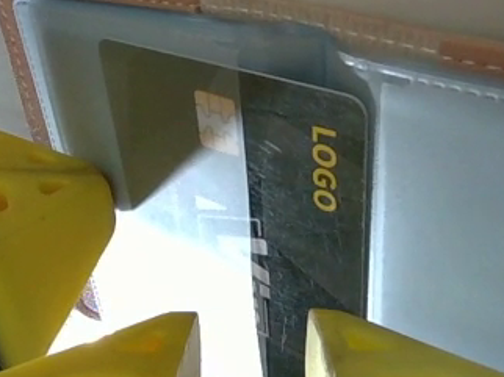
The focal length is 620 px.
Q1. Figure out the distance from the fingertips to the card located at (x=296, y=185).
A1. It measures 3 cm.

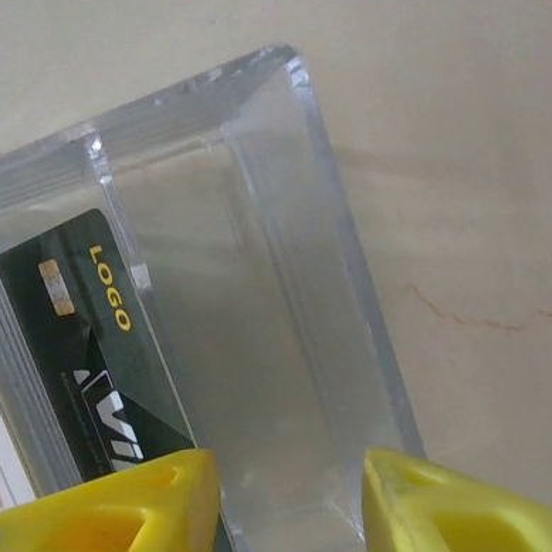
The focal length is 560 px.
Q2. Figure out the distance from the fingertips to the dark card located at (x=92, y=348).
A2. It measures 4 cm.

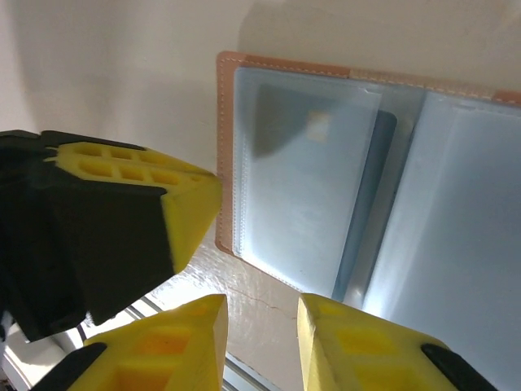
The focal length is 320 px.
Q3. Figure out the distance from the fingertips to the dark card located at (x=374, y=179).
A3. It measures 6 cm.

